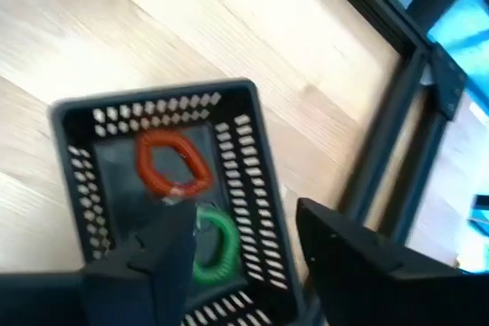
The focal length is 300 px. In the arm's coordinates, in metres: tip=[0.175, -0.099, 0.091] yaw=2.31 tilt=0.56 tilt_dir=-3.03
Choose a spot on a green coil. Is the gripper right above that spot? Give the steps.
Green coil: at (215, 274)
Going straight down, the gripper lands at: (183, 200)
Error right in the picture: about 0.020 m
Error up in the picture: about -0.052 m
Picture right, in the arm's axes = (cos(yaw), sin(yaw)) = (cos(2.31), sin(2.31)) = (-0.674, 0.739)
Picture up, in the arm's axes = (-sin(yaw), cos(yaw)) = (-0.739, -0.674)
Move = error right * picture right + error up * picture up = 0.020 * (-0.674, 0.739) + (-0.052) * (-0.739, -0.674) = (0.025, 0.050) m
New position = tip + move = (0.175, -0.099) + (0.025, 0.050) = (0.200, -0.049) m
Length of the move = sqrt(0.025^2 + 0.050^2) = 0.056 m
Lined up (within 0.02 m)? 0.056 >= 0.02, so no
